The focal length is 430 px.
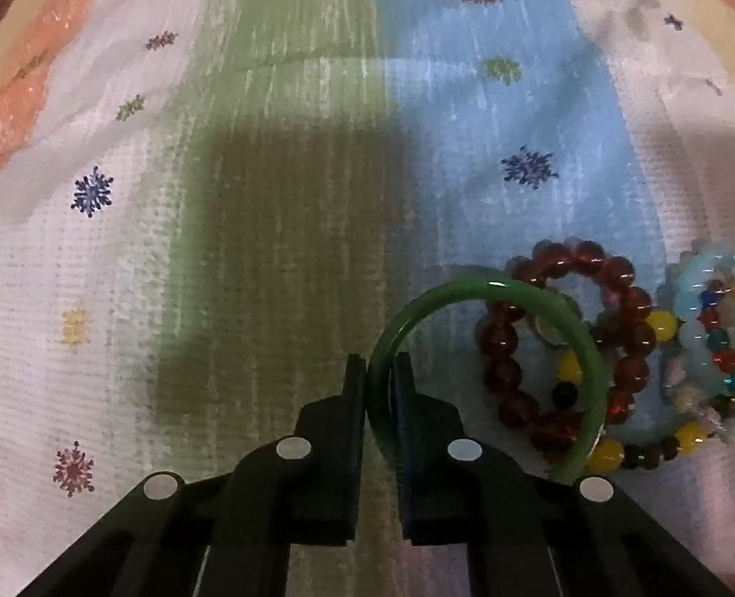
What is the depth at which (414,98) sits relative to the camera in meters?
0.169

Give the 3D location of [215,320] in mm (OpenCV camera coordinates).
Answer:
(-53, 8, 143)

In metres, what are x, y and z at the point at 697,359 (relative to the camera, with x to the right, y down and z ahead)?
(0.123, 0.026, 0.124)

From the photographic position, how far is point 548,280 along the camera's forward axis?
0.146 metres

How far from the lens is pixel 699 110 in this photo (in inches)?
6.30

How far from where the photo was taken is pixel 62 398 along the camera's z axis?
0.136m

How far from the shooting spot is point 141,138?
16.5 cm

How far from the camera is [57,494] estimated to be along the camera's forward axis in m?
0.124

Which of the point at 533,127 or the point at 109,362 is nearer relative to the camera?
the point at 109,362

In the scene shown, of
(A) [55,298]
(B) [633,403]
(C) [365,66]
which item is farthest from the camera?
(C) [365,66]

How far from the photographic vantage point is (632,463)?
0.403 feet

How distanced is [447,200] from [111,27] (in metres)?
0.253

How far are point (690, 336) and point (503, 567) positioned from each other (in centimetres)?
13.1

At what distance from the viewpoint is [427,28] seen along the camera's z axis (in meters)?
0.183

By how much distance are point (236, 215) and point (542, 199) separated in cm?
11.9

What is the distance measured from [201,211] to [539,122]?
5.78 inches

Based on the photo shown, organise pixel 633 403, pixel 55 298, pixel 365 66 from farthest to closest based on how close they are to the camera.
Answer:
pixel 365 66, pixel 55 298, pixel 633 403

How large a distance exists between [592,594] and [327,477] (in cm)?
5.0

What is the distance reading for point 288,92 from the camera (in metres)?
0.170

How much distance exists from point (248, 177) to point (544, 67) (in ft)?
0.489

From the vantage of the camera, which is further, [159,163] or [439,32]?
[439,32]

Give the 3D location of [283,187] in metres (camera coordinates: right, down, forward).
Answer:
(-0.033, -0.043, 0.159)

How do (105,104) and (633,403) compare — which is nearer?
(633,403)
